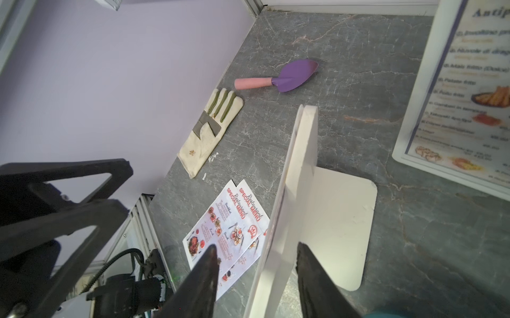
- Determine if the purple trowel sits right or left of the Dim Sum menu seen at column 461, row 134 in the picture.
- Left.
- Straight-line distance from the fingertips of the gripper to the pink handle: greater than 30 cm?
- Yep.
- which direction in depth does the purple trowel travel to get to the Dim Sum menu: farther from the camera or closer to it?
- Closer.
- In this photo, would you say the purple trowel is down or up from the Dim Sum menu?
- Up.
